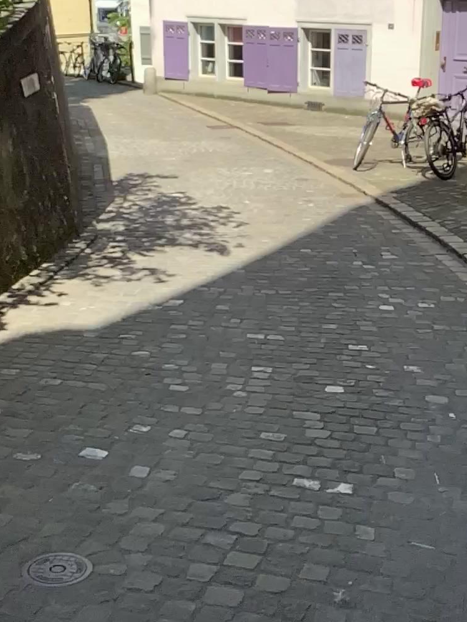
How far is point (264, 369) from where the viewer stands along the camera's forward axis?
463 centimetres

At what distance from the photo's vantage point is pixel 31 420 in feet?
12.6

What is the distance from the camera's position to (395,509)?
127 inches

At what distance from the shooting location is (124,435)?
3764 mm

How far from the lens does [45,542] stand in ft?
9.44

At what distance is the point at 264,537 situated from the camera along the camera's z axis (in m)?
2.99

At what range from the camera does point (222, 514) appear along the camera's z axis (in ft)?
10.3
